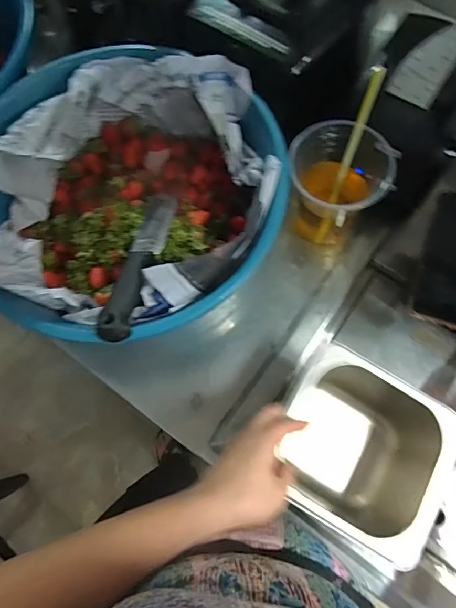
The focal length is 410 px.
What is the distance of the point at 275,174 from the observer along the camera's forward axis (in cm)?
44.7

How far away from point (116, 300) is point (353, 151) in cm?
32.5

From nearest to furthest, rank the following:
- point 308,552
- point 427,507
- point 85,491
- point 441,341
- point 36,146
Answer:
1. point 308,552
2. point 427,507
3. point 36,146
4. point 441,341
5. point 85,491

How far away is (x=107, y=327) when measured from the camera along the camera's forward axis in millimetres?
383

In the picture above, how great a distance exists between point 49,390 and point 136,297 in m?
1.090

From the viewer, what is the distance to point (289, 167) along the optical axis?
18.03 inches

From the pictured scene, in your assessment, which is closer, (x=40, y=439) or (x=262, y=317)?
(x=262, y=317)

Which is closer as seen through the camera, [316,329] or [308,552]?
[308,552]

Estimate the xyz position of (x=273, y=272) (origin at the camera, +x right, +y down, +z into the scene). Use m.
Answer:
(0.063, -0.044, 0.566)

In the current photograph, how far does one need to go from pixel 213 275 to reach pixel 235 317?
144 millimetres

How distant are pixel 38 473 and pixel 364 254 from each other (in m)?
1.218

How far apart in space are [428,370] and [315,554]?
11.03 inches

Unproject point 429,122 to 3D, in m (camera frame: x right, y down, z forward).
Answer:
(0.240, -0.216, 0.493)

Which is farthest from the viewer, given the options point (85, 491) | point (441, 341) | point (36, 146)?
point (85, 491)

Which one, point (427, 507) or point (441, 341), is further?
point (441, 341)

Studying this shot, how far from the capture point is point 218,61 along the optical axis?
480 millimetres

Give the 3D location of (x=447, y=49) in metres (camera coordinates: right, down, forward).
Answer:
(0.239, -0.277, 0.449)

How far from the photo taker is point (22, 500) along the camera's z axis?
125.4cm

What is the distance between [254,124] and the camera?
0.494 meters

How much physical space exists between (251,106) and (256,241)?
17.4cm

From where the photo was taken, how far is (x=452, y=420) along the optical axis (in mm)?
424

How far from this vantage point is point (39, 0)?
78.5cm

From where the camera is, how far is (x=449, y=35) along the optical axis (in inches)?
17.90
